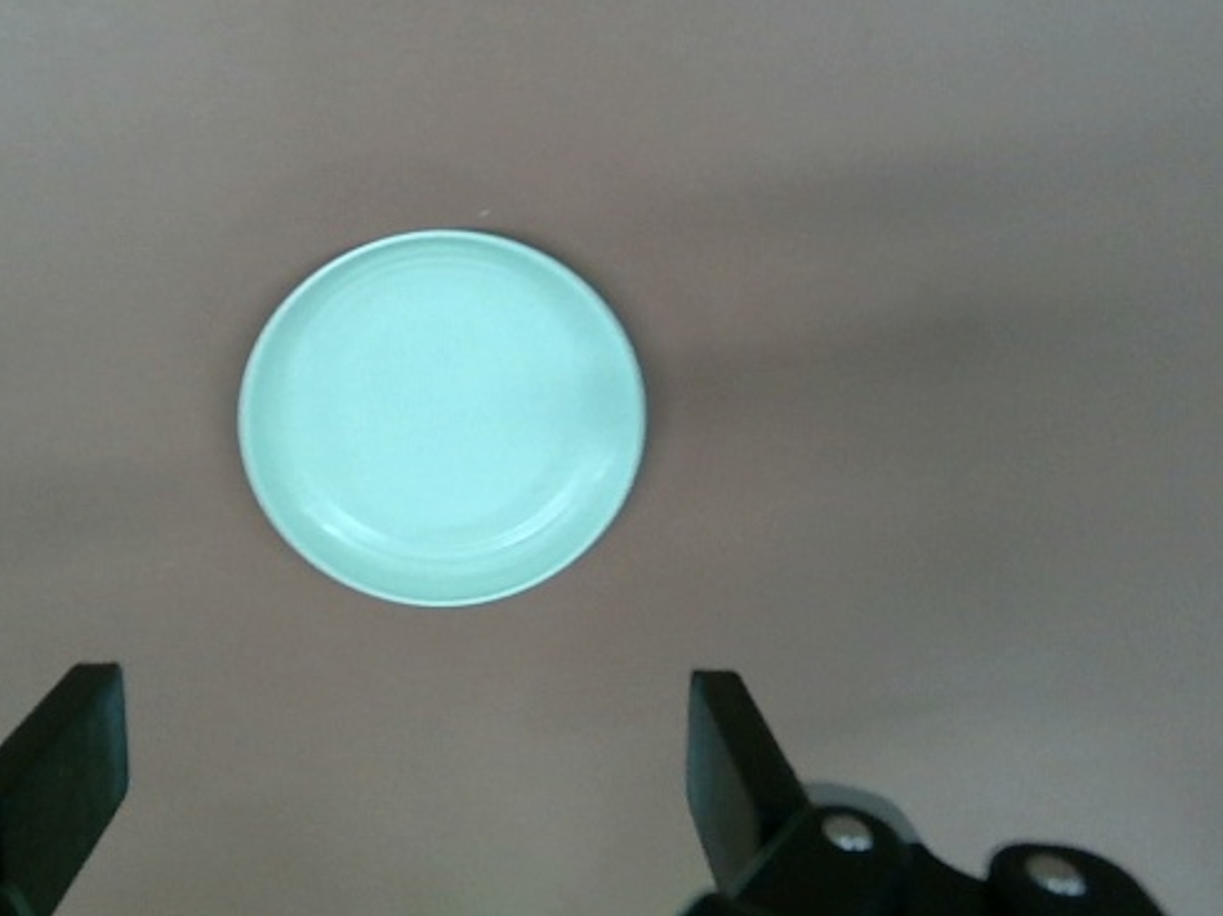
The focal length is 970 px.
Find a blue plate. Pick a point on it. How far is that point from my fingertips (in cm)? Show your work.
Where the fingertips would meet: at (417, 692), depth ~ 16.4 cm
Blue plate: at (443, 398), depth ~ 48.9 cm
Forward = object depth - fingertip depth = 48.9 - 16.4 = 32.5 cm
Right of the fingertips ~ -0.8 cm
Down from the fingertips ~ -3.1 cm
Total distance = sqrt(forward**2 + right**2 + down**2) = sqrt(32.5**2 + (-0.8)**2 + (-3.1)**2) = 32.7 cm
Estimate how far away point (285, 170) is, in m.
0.46
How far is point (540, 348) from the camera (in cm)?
48.1
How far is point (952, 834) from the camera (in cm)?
58.1
